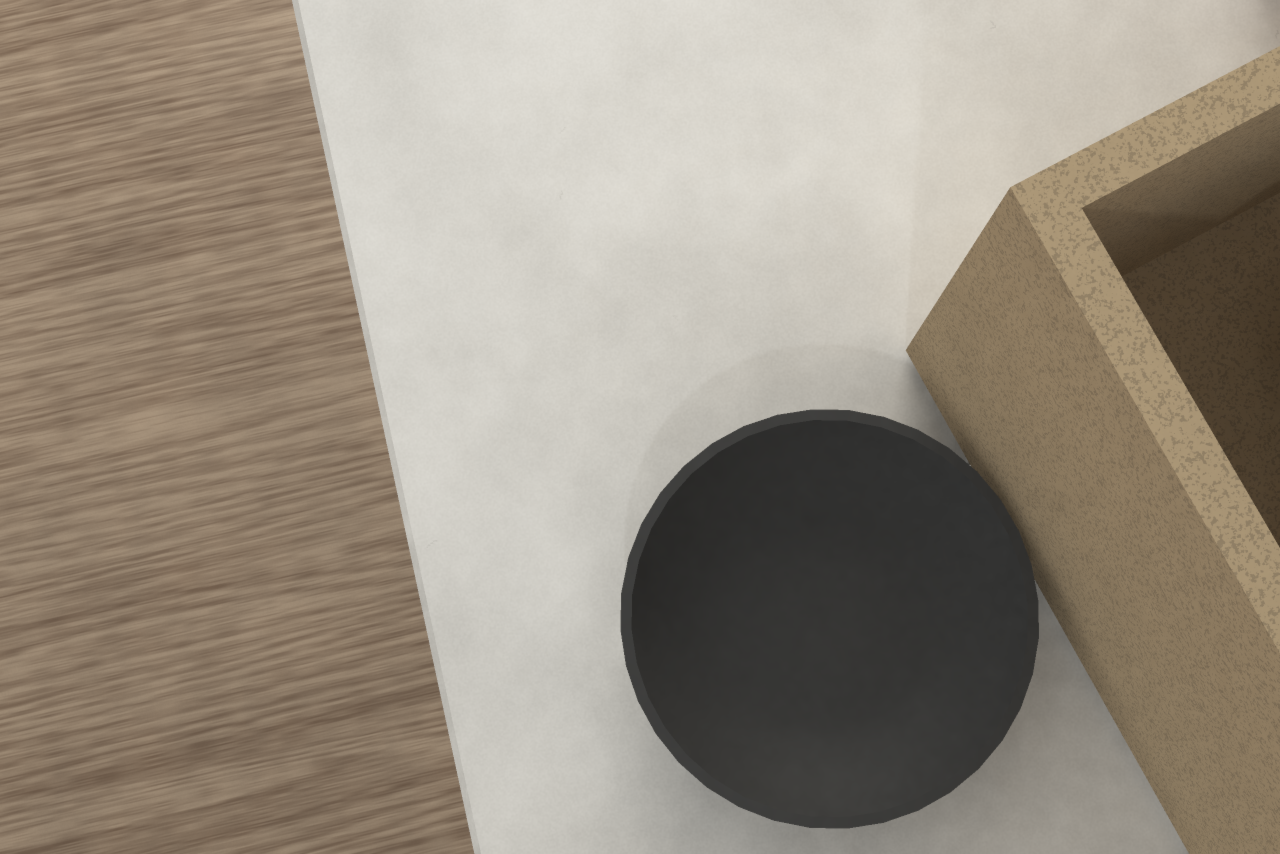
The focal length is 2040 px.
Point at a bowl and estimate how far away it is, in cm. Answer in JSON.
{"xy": [829, 618], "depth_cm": 57.0}
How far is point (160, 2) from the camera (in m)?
1.292
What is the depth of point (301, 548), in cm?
123.7
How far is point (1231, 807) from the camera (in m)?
0.494
